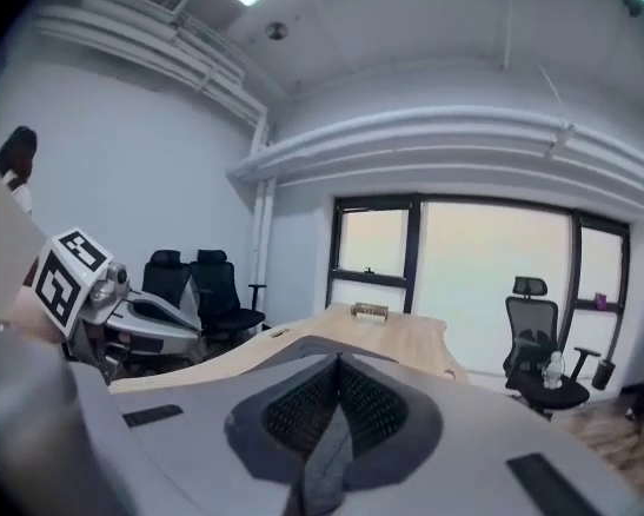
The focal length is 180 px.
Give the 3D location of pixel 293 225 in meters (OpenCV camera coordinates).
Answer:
(-0.322, -0.366, 2.004)

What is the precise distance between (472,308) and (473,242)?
1.970ft

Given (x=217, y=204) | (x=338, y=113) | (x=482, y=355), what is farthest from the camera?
(x=217, y=204)

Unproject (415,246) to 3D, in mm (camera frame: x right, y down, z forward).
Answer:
(870, -112, 1530)

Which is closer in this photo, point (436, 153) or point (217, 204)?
point (436, 153)

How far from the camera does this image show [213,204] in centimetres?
183.3

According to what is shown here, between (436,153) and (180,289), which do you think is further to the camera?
(180,289)

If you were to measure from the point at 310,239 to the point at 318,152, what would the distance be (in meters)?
0.854

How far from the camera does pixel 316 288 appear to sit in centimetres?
183.8

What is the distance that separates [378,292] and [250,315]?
1299 mm

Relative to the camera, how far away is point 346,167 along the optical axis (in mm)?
1651

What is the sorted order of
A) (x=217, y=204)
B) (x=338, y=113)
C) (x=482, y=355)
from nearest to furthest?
1. (x=482, y=355)
2. (x=338, y=113)
3. (x=217, y=204)

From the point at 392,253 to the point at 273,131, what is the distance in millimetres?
2145

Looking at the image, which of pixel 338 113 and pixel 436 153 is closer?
pixel 436 153

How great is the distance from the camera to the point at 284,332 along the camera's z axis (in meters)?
0.724

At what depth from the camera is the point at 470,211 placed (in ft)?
4.192

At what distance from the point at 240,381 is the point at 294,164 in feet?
6.133

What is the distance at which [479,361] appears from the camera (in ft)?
3.673

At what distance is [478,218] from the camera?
1236 millimetres

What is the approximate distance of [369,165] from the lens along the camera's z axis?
152.6 centimetres

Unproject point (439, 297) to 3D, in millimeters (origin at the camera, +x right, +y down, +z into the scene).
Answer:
(1078, 359, 1398)

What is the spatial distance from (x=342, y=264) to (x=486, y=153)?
1.733 metres

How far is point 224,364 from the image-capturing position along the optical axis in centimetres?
44.9
